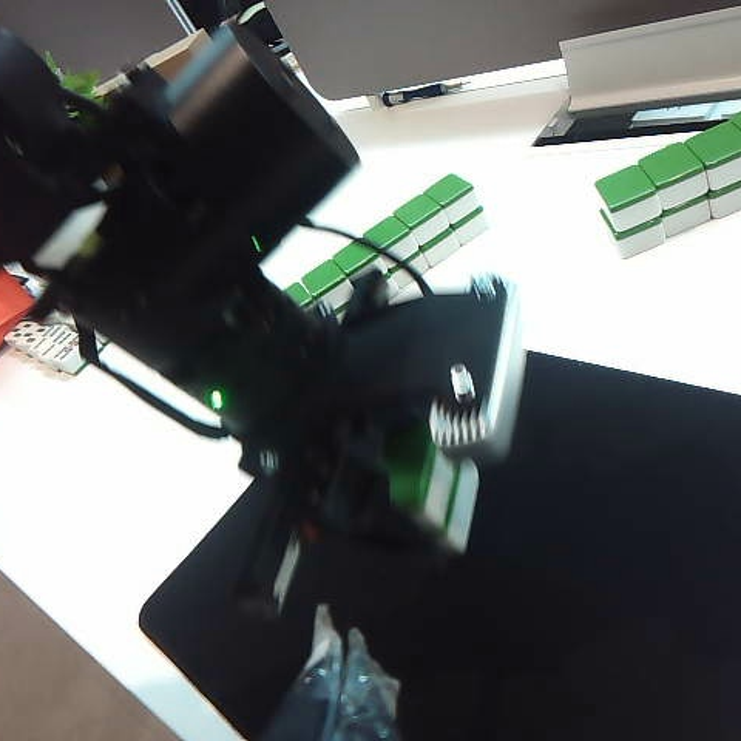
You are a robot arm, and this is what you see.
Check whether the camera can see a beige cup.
No.
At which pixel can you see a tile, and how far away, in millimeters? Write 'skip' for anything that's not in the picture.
x=437, y=487, 325 mm
